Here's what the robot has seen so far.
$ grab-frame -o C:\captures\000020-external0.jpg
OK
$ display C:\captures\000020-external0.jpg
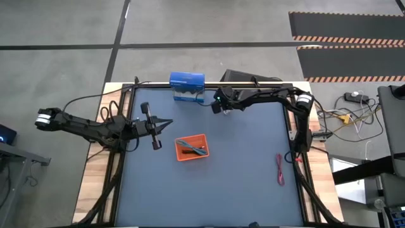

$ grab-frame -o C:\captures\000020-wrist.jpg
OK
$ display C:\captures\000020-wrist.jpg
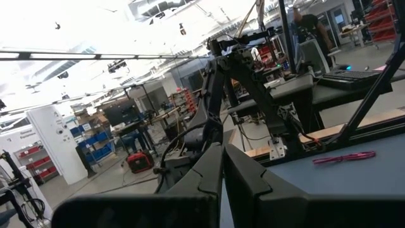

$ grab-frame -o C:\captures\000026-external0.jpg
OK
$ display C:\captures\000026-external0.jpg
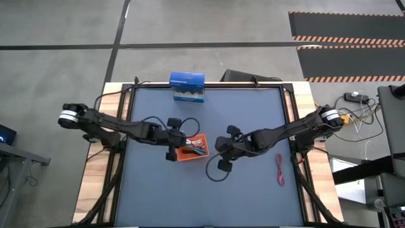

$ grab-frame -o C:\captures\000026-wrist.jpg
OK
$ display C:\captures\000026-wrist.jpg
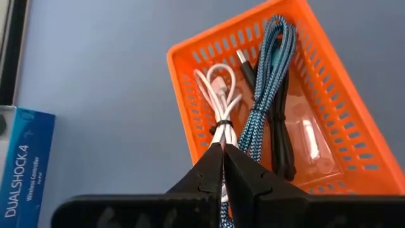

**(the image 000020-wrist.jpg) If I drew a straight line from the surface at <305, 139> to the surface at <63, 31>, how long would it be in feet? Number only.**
11.3

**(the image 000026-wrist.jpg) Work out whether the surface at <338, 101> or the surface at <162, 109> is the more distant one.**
surface at <162, 109>

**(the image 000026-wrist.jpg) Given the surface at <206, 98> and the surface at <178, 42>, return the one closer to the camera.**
surface at <206, 98>

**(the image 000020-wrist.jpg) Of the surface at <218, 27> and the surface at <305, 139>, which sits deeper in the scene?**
surface at <218, 27>

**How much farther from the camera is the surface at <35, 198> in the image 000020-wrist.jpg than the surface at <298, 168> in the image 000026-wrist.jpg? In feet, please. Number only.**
7.1

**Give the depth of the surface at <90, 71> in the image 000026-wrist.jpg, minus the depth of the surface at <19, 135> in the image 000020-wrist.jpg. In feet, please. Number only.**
-12.7

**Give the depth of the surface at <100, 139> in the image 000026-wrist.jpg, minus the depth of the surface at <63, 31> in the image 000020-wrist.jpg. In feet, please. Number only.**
-8.6

